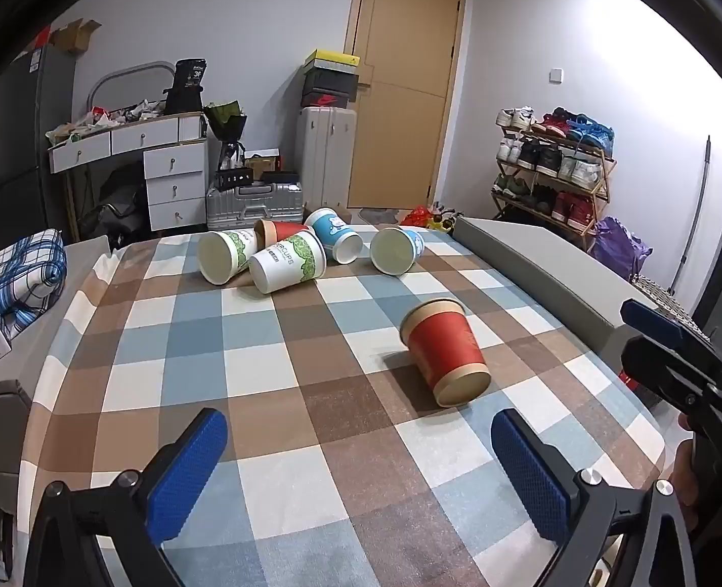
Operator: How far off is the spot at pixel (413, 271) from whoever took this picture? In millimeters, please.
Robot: about 484 mm
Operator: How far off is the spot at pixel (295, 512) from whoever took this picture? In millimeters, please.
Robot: about 157 mm
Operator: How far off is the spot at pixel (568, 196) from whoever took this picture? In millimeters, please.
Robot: about 1159 mm
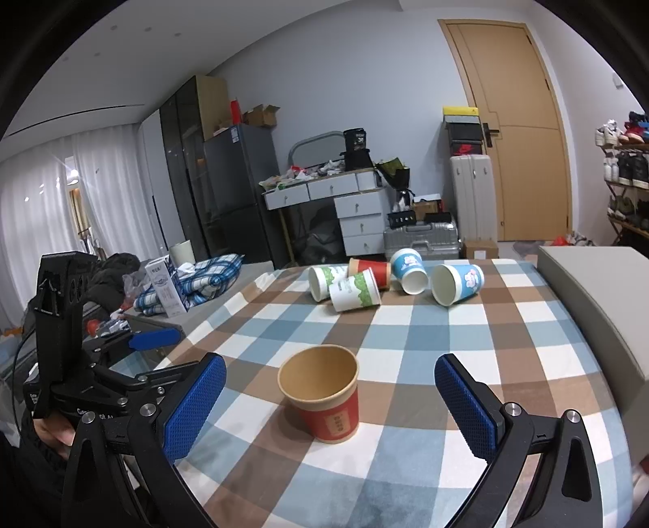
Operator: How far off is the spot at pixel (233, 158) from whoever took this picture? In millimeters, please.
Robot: about 1817 mm
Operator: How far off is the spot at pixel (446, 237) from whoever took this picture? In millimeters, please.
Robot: about 1327 mm
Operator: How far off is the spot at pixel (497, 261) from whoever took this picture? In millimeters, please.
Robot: about 498 mm
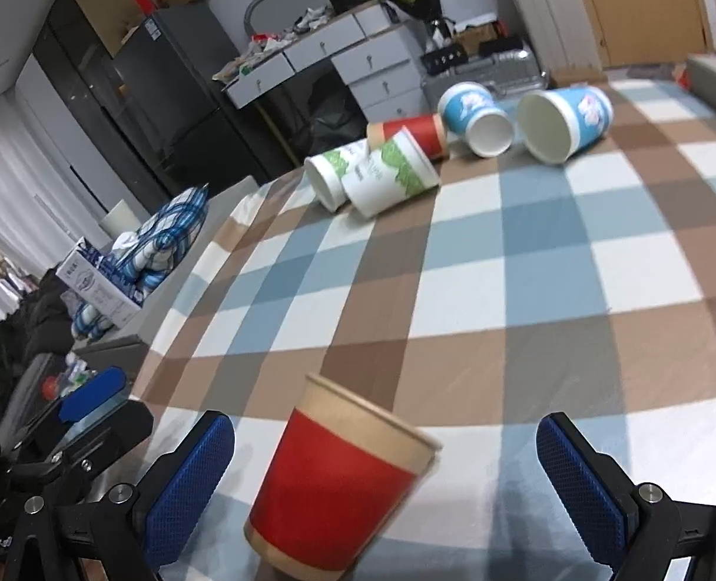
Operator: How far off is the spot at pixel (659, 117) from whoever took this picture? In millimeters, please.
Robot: about 255 mm
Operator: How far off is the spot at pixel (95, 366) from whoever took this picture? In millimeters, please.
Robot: about 543 mm
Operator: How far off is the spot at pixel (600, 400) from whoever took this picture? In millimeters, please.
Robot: about 137 mm
